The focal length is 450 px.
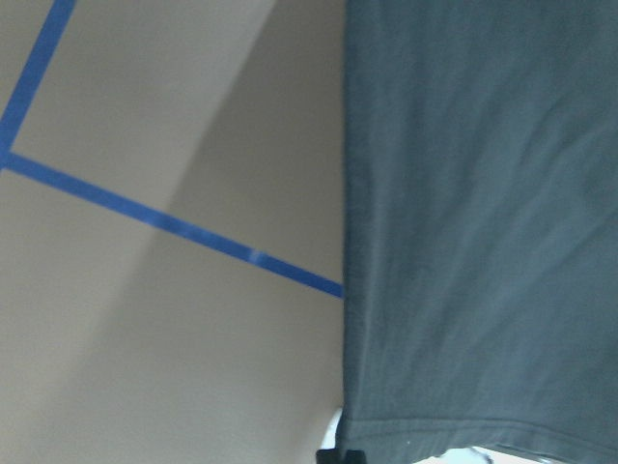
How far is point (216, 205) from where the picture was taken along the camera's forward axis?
0.280m

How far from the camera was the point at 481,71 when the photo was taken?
0.889 feet

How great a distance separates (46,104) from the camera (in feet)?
0.798

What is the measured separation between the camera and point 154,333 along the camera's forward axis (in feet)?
0.914

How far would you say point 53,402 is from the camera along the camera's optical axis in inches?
10.48

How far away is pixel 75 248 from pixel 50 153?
0.179 ft

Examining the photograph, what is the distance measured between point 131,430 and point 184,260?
11.4 centimetres

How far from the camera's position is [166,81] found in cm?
26.2

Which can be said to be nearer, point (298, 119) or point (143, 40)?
point (143, 40)

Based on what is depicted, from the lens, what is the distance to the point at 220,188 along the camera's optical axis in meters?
0.279

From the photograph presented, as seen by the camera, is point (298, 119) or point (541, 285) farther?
point (541, 285)

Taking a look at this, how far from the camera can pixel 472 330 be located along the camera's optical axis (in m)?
0.290

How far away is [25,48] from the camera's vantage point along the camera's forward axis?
9.27 inches

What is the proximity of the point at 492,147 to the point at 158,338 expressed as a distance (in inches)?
9.39

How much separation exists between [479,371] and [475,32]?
21.3 centimetres

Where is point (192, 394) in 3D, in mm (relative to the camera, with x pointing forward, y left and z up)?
(293, 76, -104)

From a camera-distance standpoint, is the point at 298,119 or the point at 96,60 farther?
the point at 298,119

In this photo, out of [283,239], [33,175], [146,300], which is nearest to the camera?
[33,175]

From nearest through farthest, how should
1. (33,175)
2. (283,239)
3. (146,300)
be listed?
(33,175) → (146,300) → (283,239)

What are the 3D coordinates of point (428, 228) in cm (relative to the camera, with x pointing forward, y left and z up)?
(27.1, -7.2, 0.4)

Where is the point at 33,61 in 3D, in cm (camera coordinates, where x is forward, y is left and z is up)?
(23.7, 14.7, 9.2)

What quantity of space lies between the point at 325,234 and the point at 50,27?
197 mm

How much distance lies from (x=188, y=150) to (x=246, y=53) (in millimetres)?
69
